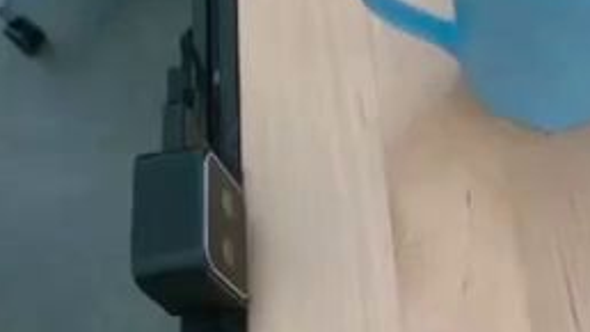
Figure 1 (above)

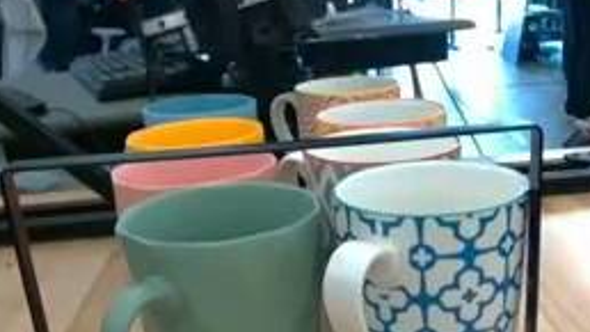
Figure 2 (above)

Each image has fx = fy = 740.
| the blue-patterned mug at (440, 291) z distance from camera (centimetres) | 29.5 |
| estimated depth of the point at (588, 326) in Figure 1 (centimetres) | 25.0 |
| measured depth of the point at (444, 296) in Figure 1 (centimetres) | 26.4 |
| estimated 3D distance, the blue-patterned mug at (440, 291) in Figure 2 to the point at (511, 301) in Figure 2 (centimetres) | 4.0 |
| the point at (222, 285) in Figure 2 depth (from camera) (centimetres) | 30.2 |
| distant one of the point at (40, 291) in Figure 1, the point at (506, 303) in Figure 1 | point at (40, 291) in Figure 1 |
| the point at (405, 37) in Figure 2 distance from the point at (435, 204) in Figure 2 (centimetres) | 87.3 |
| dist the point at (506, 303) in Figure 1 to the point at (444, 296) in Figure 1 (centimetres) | 2.3 |
